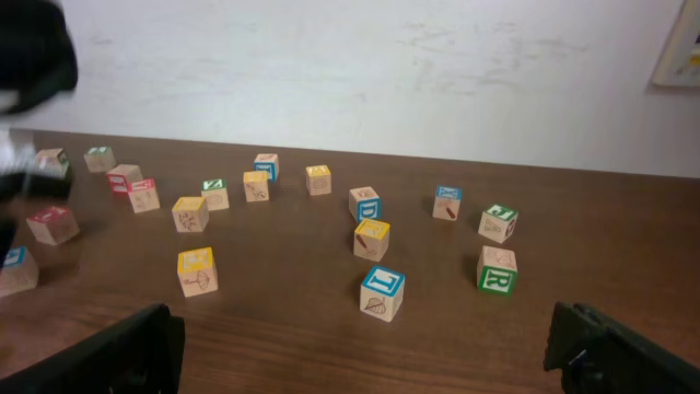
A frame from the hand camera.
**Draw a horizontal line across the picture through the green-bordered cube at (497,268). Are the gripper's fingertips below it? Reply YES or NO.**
YES

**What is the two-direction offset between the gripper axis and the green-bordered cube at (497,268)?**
140 millimetres to the right and 129 millimetres down

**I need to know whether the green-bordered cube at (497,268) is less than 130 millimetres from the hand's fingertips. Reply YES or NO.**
NO

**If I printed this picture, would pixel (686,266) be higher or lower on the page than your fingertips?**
higher

